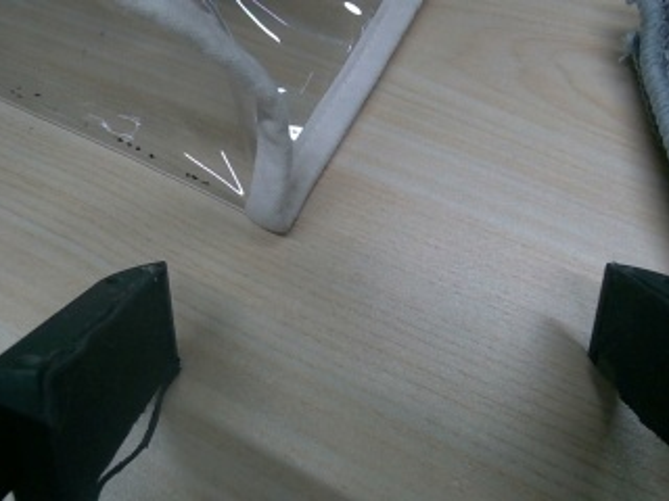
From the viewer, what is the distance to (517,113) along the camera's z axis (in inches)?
5.12

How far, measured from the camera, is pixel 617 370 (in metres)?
0.08

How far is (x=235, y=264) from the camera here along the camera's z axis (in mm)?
110

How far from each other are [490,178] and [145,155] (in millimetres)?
94

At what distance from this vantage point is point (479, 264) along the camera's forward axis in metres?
0.11

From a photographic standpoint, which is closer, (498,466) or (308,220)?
(498,466)

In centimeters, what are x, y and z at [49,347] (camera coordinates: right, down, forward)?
(-3.6, 1.2, 5.7)

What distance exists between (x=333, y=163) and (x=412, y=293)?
0.04 metres

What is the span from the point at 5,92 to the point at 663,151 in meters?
0.19

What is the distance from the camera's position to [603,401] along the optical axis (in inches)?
3.68

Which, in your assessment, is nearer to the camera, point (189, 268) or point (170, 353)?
point (170, 353)

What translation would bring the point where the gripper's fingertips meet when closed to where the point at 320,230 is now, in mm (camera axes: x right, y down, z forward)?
(-14, -11, 2)

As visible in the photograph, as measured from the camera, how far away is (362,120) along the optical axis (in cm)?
13.0

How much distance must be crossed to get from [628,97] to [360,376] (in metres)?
0.12

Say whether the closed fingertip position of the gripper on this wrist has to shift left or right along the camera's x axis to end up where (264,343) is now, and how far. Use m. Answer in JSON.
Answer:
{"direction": "left", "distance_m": 0.026}

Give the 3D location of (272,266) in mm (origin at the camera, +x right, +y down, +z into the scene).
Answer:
(-15, 4, 109)

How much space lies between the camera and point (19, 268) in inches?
4.36

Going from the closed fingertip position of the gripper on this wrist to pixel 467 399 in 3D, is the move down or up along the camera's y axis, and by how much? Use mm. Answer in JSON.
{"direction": "down", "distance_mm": 25}

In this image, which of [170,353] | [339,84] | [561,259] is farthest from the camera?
[339,84]

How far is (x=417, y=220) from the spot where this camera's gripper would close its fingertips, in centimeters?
1.7

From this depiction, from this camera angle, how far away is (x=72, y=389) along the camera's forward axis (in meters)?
0.06

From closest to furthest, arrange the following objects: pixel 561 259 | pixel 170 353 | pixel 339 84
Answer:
1. pixel 170 353
2. pixel 561 259
3. pixel 339 84

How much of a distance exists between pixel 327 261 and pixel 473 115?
0.06 m

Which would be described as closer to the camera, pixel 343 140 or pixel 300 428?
pixel 300 428

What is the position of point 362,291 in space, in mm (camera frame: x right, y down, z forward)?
(7, 9, 106)

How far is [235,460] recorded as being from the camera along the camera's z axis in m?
0.09

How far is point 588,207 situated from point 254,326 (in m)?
0.09
